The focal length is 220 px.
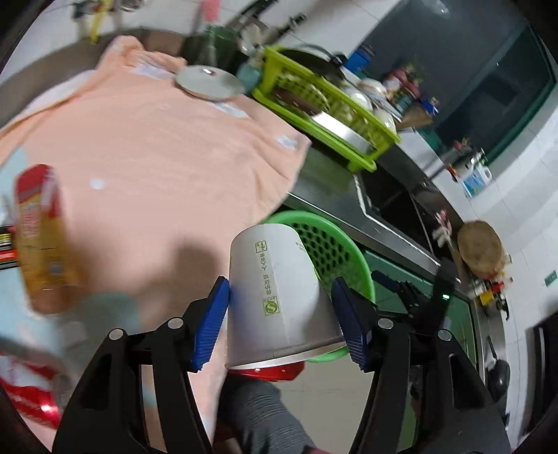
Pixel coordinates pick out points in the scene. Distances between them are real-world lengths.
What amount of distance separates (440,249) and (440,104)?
743 mm

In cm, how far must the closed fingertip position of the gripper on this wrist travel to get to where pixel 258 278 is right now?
2.3

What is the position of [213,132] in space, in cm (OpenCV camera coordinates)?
(-12.4, -17.4, 35.8)

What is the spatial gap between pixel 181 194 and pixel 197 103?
0.263 metres

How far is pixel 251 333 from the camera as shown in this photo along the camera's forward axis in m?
0.093

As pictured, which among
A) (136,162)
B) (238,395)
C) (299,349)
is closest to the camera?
(299,349)

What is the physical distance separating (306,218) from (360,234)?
14.6cm

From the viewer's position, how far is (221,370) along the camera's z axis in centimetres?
18.7

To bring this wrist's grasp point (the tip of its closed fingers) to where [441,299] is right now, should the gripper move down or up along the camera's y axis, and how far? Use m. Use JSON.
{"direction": "down", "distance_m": 0.049}

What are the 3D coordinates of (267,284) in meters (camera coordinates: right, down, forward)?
(-0.007, 0.030, 0.108)

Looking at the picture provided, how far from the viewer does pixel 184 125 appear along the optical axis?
13.09 inches

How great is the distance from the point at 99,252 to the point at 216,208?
0.535ft

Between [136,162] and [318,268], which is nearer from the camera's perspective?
[136,162]

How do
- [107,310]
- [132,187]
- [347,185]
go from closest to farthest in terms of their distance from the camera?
1. [107,310]
2. [132,187]
3. [347,185]

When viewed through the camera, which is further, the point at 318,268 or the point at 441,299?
the point at 318,268

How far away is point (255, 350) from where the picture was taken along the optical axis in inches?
3.43

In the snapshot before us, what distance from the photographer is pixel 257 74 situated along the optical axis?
1.552ft

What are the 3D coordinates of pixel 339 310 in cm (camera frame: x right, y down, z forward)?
(2.9, 4.2, 9.9)

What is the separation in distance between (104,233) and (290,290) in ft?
0.705

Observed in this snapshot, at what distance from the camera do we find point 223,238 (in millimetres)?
262

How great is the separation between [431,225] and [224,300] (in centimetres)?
126.3

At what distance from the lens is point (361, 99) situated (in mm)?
493

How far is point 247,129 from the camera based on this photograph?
410 mm

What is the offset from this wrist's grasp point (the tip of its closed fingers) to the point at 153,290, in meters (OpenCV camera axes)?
(-0.129, 0.030, 0.054)

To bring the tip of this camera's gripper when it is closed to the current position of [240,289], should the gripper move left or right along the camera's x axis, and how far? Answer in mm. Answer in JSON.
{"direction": "left", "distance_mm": 22}

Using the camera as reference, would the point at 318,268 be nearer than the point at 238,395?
No

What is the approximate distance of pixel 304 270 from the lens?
0.118m
